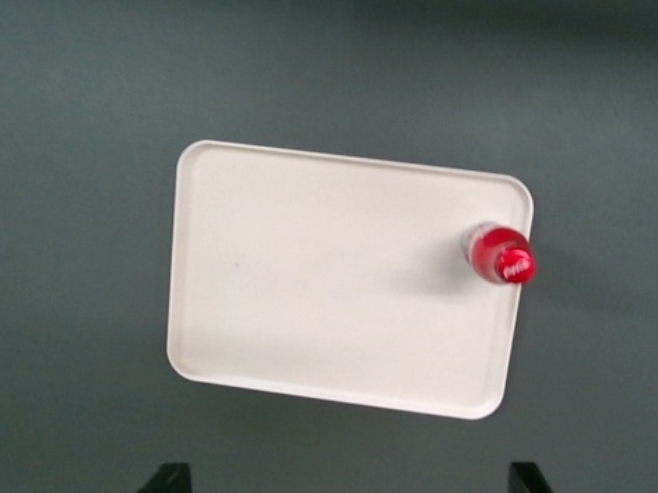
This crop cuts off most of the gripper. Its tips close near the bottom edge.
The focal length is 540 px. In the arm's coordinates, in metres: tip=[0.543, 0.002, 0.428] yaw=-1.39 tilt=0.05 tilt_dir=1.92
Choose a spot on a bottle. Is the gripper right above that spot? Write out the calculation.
Bottle: pixel (498, 250)
Going straight down, the gripper lands at: (392, 280)
Error right in the picture ~ 0.094 m
Error up in the picture ~ 0.039 m
Picture right, in the arm's axes = (cos(yaw), sin(yaw)) = (cos(-1.39), sin(-1.39)) = (0.180, -0.984)
Picture up, in the arm's axes = (-sin(yaw), cos(yaw)) = (0.984, 0.180)
Move = error right * picture right + error up * picture up = 0.094 * (0.180, -0.984) + 0.039 * (0.984, 0.180) = (0.055, -0.085) m
Goal = tip + move = (0.543, 0.002) + (0.055, -0.085) = (0.598, -0.083) m
Distance to move = sqrt(0.055**2 + (-0.085)**2) = 0.101 m
Lined up (within 0.02 m)? 0.101 >= 0.02, so no
